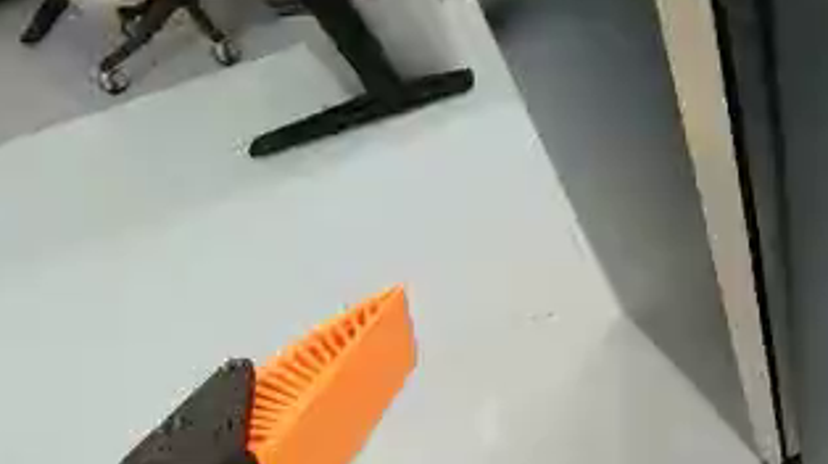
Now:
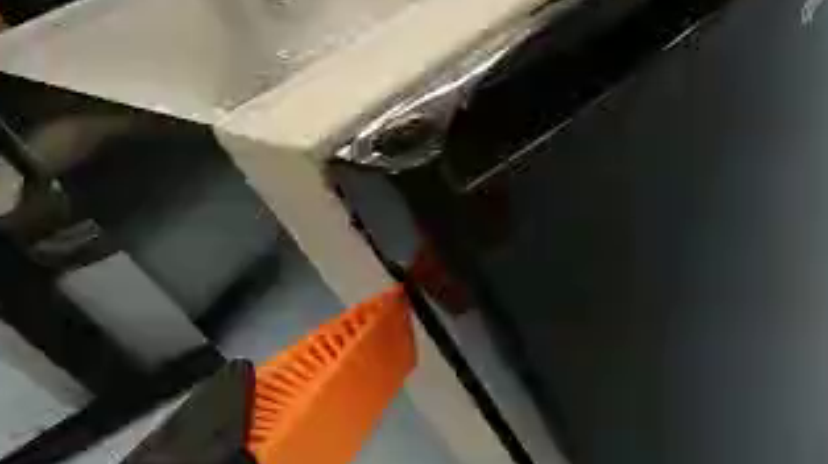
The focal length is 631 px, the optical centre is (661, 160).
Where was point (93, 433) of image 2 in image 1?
[367, 116]
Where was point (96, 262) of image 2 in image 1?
out of view
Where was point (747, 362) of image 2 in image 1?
out of view
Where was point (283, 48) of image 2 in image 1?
out of view
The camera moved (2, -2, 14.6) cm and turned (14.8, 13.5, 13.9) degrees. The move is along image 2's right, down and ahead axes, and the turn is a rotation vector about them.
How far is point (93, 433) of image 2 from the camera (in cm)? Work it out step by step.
Same point in image 1: (367, 116)
Lens distortion: too large to triangulate
Estimated depth ≈ 113.1 cm
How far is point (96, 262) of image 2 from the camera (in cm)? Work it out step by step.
Same point in image 1: out of view, so can't triangulate
Estimated depth ≈ 110.6 cm
